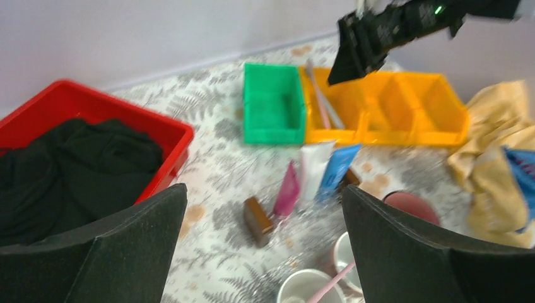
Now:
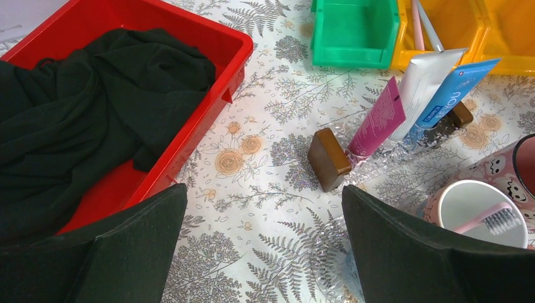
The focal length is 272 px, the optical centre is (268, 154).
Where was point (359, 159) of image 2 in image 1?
[280, 219]
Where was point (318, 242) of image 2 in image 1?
[255, 292]
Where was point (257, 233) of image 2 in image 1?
[202, 291]
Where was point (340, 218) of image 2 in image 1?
[273, 268]
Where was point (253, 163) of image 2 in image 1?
[197, 229]
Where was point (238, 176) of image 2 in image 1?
[184, 241]
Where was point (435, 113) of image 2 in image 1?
[332, 180]
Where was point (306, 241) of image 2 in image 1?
[244, 293]
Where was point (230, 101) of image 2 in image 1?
[177, 176]
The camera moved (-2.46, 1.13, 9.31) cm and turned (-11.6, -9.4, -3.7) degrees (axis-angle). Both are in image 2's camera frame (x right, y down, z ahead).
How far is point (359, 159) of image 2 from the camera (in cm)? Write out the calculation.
In image 1: (280, 219)
Lens distortion: small
Corrected for the turn = (280, 219) rotated by (11.6, 9.4, 3.7) degrees = (322, 165)
Shift in x = 322 - 359 = -37 px
Pixels from centre = 322 - 268 = 54 px
Depth = (focal length * move right - pixels from centre * move ahead) / shift = (272 * (-2.46) - 54 * 9.31) / (-37) = (-669.12 - 502.74) / (-37) = -1171.86 / (-37) = 31.7 cm
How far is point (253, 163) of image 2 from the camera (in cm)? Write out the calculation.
In image 1: (197, 229)
Lens distortion: small
Corrected for the turn = (197, 229) rotated by (11.6, 9.4, 3.7) degrees = (242, 168)
Shift in x = 242 - 253 = -11 px
Pixels from centre = 242 - 268 = -26 px
Depth = (focal length * move right - pixels from centre * move ahead) / shift = (272 * (-2.46) - (-26) * 9.31) / (-11) = (-669.12 - (-242.06)) / (-11) = -427.06 / (-11) = 38.8 cm
